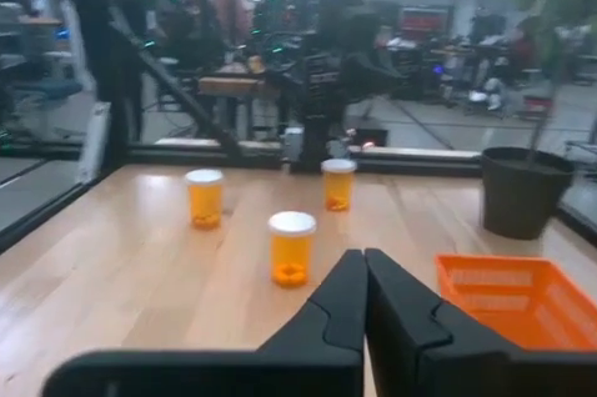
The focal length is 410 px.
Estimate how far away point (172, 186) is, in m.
0.628
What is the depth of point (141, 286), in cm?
39.0
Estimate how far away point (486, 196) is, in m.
0.545
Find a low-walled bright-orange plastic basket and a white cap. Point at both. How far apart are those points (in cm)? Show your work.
Low-walled bright-orange plastic basket: pixel (516, 292), depth ≈ 37.4 cm
White cap: pixel (291, 224), depth ≈ 39.7 cm
Gap across the image ≈ 21.9 cm
Depth gap = 39.7 - 37.4 = 2.3 cm
Distance = √(gap across the image² + depth gap²) = √(21.9² + 2.3²) = 22.0 cm
